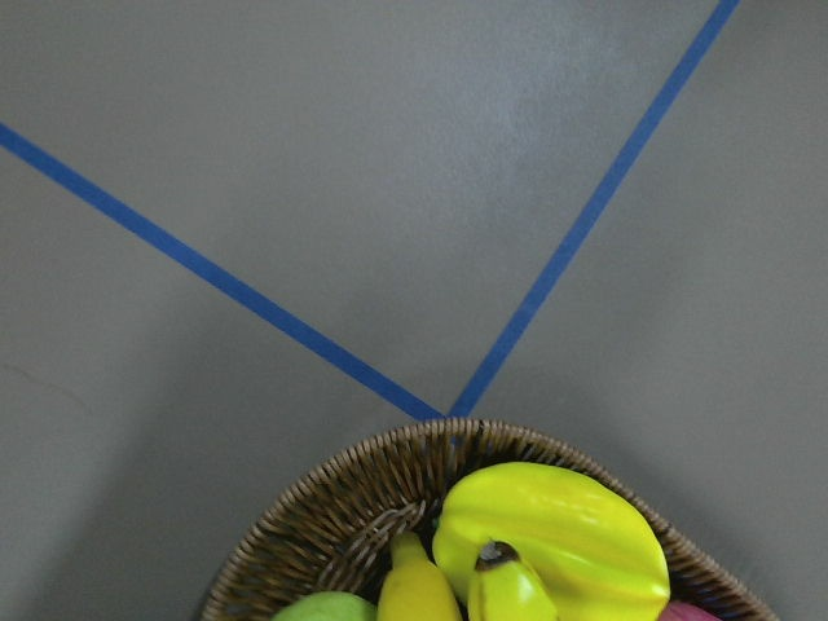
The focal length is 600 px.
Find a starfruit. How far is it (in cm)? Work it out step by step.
Pixel: (590, 544)
Edge pixels: (438, 520), (665, 562)
Size in the image = √((665 − 438)² + (562 − 520)²) = 231 px
Actual size ≈ 10.0 cm
Distance = focal length × actual size / size in the image = 600 × 10.0 / 231 = 26.0 cm
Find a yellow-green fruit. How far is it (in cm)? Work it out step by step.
Pixel: (507, 591)
Edge pixels: (470, 581), (541, 581)
Size in the image = 541 − 470 = 71 px
Actual size ≈ 2.7 cm
Distance = focal length × actual size / size in the image = 600 × 2.7 / 71 = 22.8 cm
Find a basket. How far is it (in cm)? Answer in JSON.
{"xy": [324, 536], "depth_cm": 28.7}
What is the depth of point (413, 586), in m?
0.25
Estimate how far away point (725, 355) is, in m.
0.34
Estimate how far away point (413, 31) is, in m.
0.34
